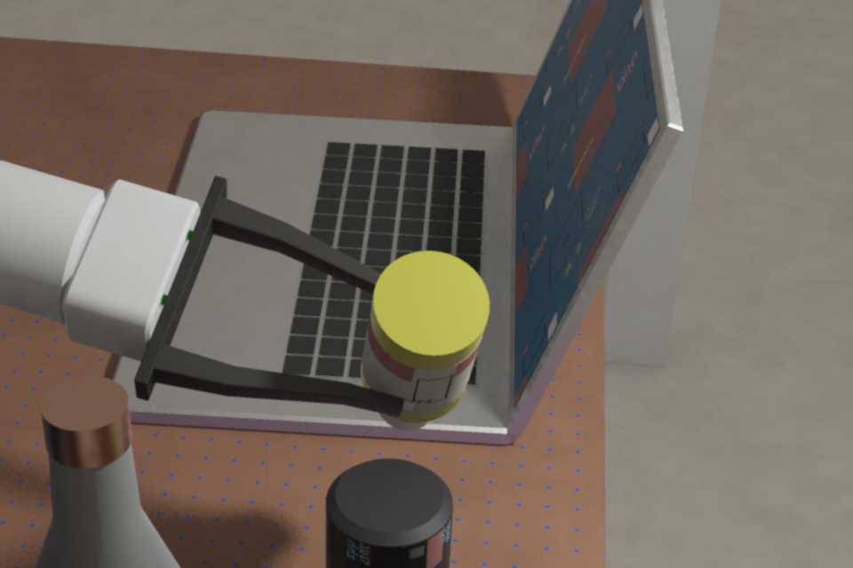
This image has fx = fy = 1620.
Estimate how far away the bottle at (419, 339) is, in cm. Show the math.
True size ~ 4.8 cm
Endpoints: (368, 324), (475, 357)
Size in the image = sqrt((475 - 368)**2 + (357 - 324)**2) = 112 px
Distance from the camera = focal length * true size / size in the image = 1620 * 4.8 / 112 = 69.4 cm
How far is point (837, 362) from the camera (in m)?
2.303
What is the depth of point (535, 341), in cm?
90.0
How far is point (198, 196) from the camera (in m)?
1.082
